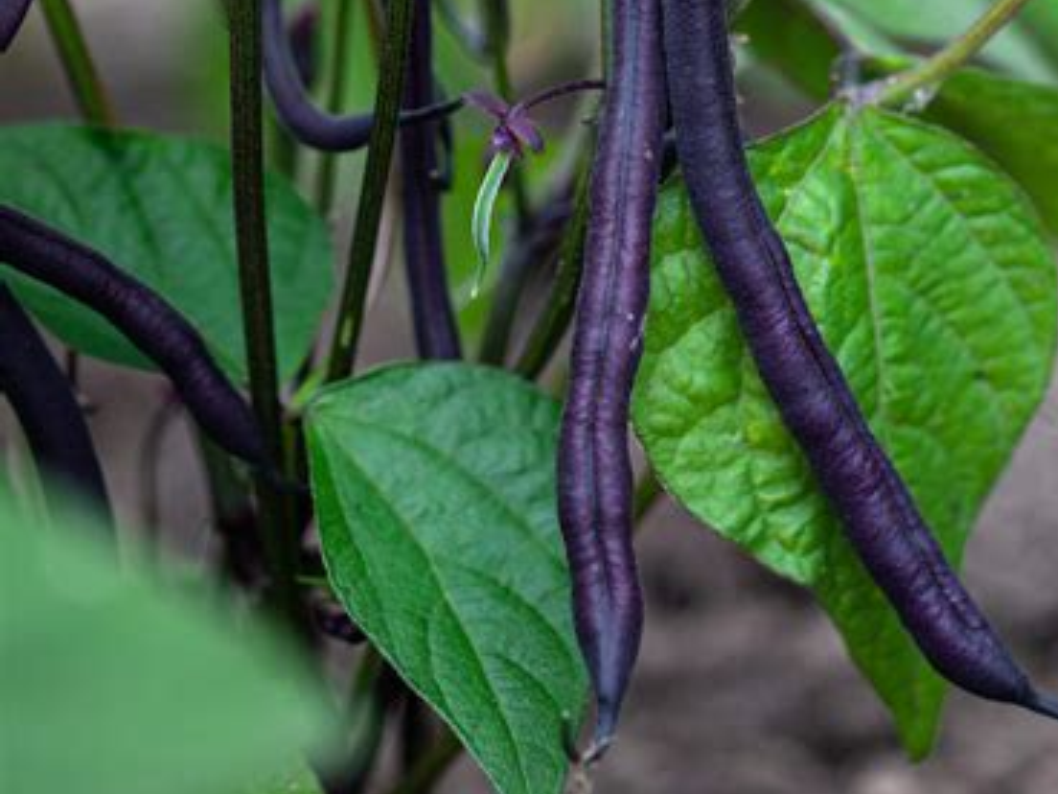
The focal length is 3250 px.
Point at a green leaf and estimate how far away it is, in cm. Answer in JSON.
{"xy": [898, 343], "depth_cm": 39.8}
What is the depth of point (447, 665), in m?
0.372
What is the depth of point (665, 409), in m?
0.377
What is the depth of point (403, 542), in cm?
38.6
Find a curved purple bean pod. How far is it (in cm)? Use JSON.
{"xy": [613, 191], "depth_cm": 36.1}
